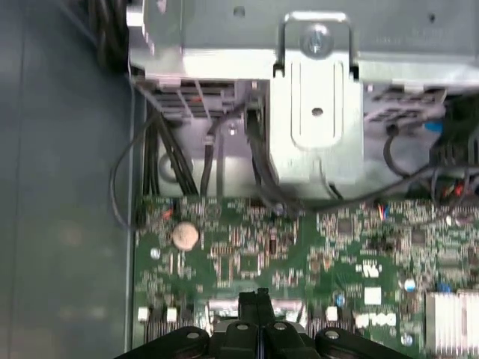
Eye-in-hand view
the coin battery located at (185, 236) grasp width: 21 millimetres
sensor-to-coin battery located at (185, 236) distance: 224 millimetres
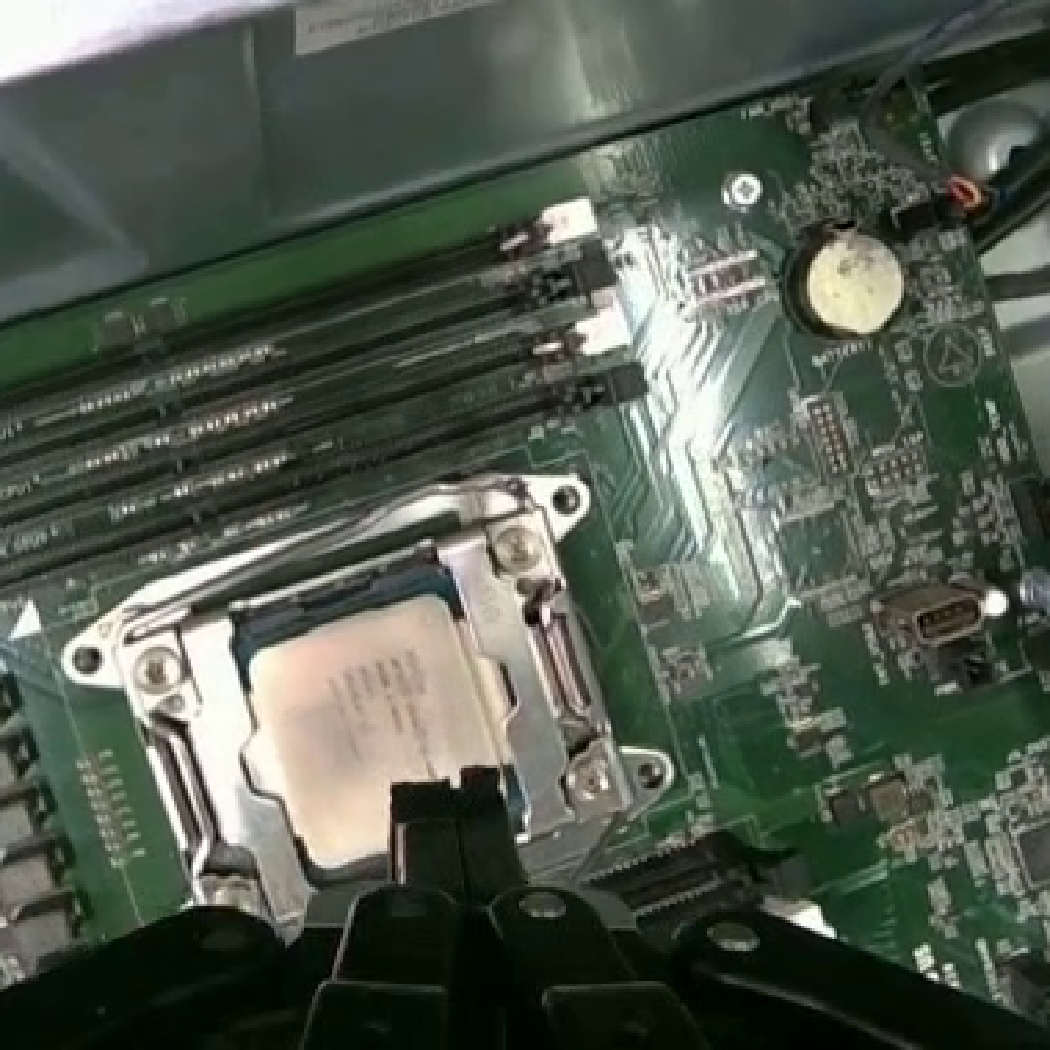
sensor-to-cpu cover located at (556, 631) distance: 204 millimetres
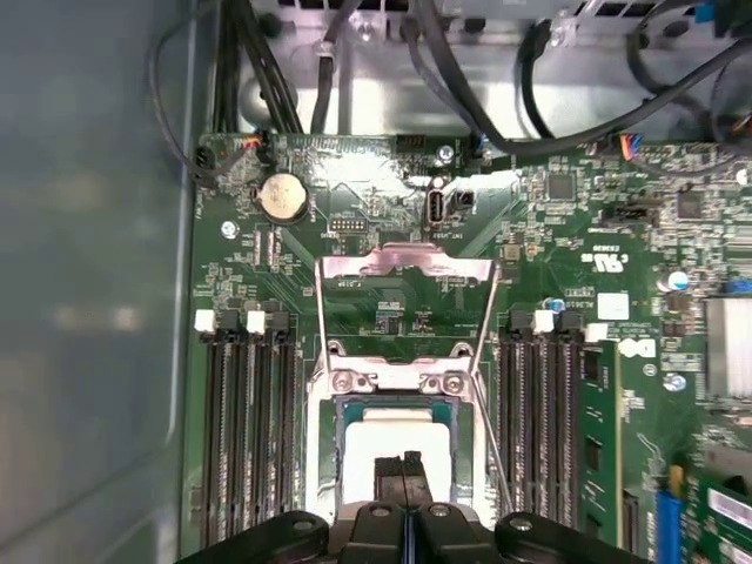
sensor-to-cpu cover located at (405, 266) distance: 196 millimetres
